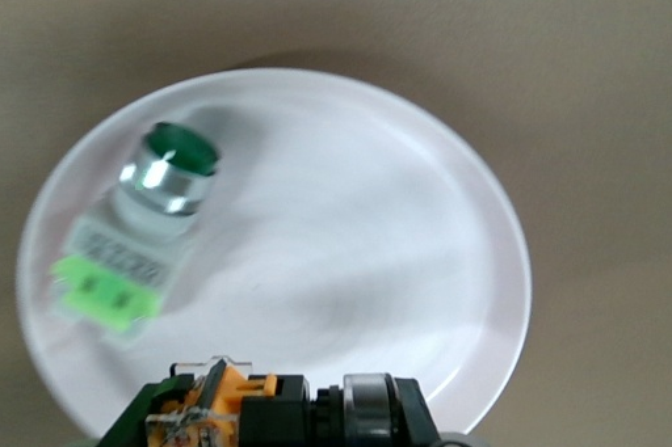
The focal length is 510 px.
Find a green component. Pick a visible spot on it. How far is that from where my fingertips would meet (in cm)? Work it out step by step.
Where the fingertips would meet: at (279, 399), depth ≈ 16.4 cm
Green component: at (101, 294), depth ≈ 16.8 cm
Forward = object depth - fingertip depth = 16.8 - 16.4 = 0.4 cm
Right of the fingertips ≈ -5.9 cm
Down from the fingertips ≈ -3.3 cm
Distance = √(forward² + right² + down²) = √(0.4² + (-5.9)² + (-3.3)²) = 6.8 cm
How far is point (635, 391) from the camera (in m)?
0.224
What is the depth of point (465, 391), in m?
0.209
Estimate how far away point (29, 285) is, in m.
0.179
